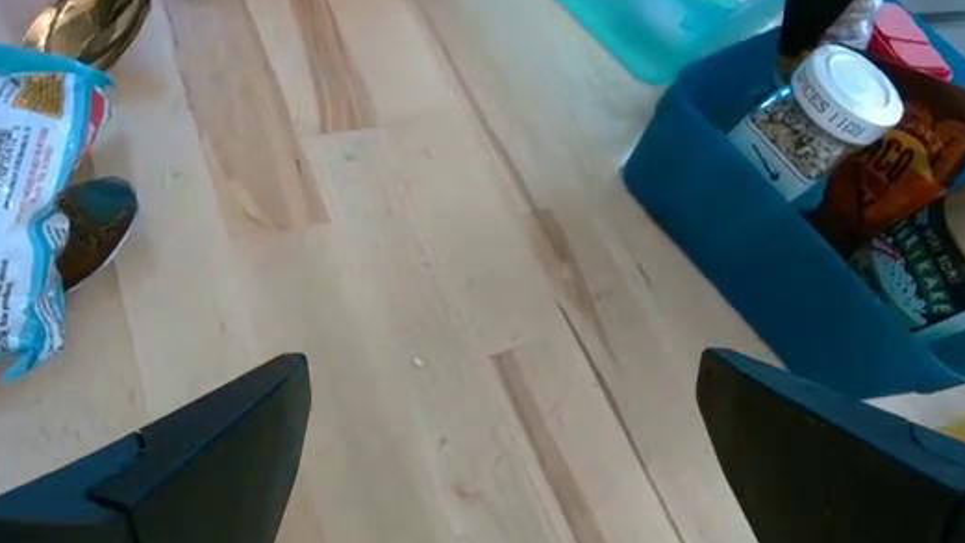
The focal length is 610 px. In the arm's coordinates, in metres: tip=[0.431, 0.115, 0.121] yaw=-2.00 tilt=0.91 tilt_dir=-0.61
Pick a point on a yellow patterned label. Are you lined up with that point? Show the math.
Yellow patterned label: at (43, 88)
Spot straight below the gripper: (409, 512)
Error right in the image: about -0.149 m
Error up in the image: about 0.130 m
Image right, in the arm's axes = (cos(yaw), sin(yaw)) = (cos(-2.00), sin(-2.00)) = (-0.416, -0.909)
Image up, in the arm's axes = (-sin(yaw), cos(yaw)) = (0.909, -0.416)
Move = error right * image right + error up * image up = -0.149 * (-0.416, -0.909) + 0.130 * (0.909, -0.416) = (0.180, 0.081) m
Goal = tip + move = (0.431, 0.115) + (0.180, 0.081) = (0.611, 0.196) m
Length of the move = sqrt(0.180^2 + 0.081^2) = 0.197 m
Lined up (within 0.02 m)? 0.197 >= 0.02, so no
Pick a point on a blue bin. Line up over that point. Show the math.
Blue bin: at (812, 310)
Spot straight below the gripper: (409, 512)
Error right in the image: about 0.184 m
Error up in the image: about 0.094 m
Image right, in the arm's axes = (cos(yaw), sin(yaw)) = (cos(-2.00), sin(-2.00)) = (-0.416, -0.909)
Image up, in the arm's axes = (-sin(yaw), cos(yaw)) = (0.909, -0.416)
Move = error right * image right + error up * image up = 0.184 * (-0.416, -0.909) + 0.094 * (0.909, -0.416) = (0.009, -0.206) m
Goal = tip + move = (0.431, 0.115) + (0.009, -0.206) = (0.440, -0.091) m
Length of the move = sqrt(0.009^2 + (-0.206)^2) = 0.206 m
Lined up before the move (within 0.02 m)? 0.206 >= 0.02, so no
